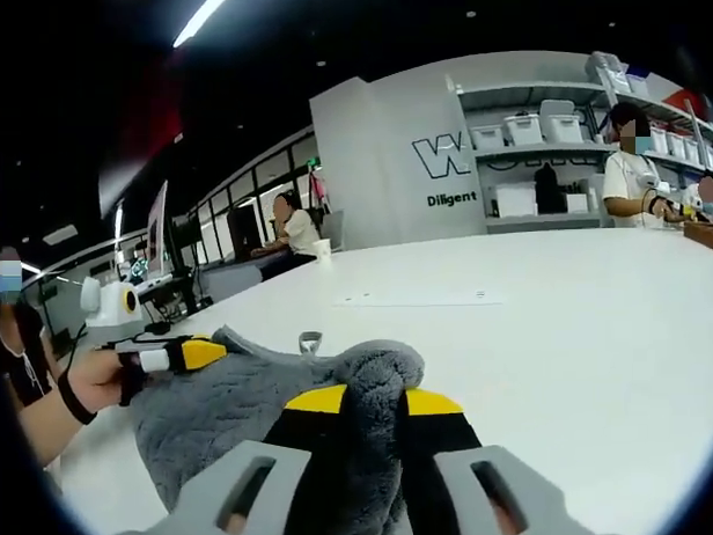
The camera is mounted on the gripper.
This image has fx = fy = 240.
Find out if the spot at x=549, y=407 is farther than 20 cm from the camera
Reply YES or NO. NO
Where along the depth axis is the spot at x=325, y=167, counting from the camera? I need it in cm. 268.9 cm
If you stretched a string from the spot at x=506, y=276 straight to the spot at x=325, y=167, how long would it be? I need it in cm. 267.9 cm
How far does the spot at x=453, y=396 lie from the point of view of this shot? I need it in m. 0.159 m
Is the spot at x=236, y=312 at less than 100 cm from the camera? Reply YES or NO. YES
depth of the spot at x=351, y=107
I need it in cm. 236.6 cm
